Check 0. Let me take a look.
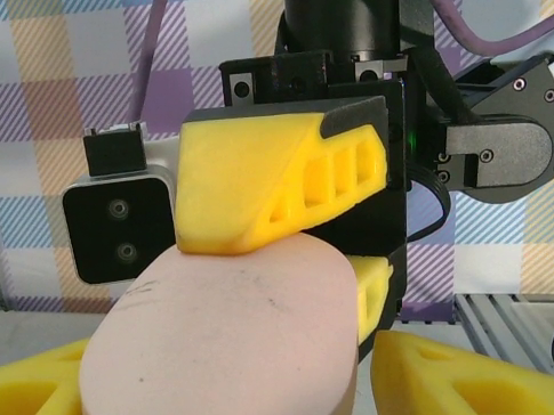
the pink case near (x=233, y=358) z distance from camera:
0.06 meters.
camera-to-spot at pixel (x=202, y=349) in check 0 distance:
0.06 meters.
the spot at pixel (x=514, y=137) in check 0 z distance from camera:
0.21 meters.
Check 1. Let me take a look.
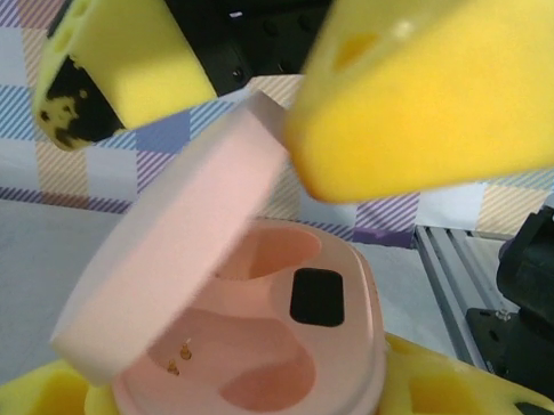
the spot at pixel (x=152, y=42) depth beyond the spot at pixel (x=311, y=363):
0.07 meters.
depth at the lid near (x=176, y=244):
0.05 meters.
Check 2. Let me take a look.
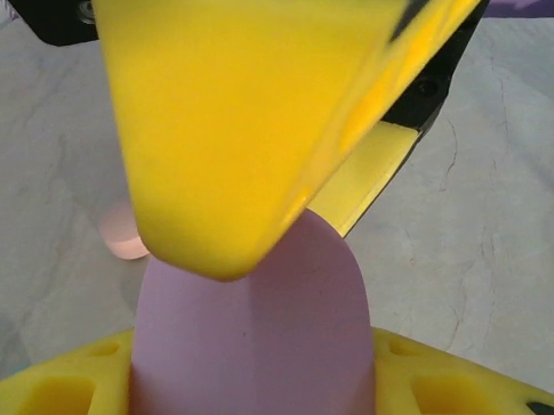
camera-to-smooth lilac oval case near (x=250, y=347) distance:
0.07 meters.
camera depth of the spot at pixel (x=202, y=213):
0.05 meters.
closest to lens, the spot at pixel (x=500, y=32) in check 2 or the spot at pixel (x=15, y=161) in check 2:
The spot at pixel (x=15, y=161) in check 2.
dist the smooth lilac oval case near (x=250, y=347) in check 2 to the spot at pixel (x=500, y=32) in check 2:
0.48 meters.
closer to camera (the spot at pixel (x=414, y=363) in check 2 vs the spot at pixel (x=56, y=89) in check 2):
The spot at pixel (x=414, y=363) in check 2.
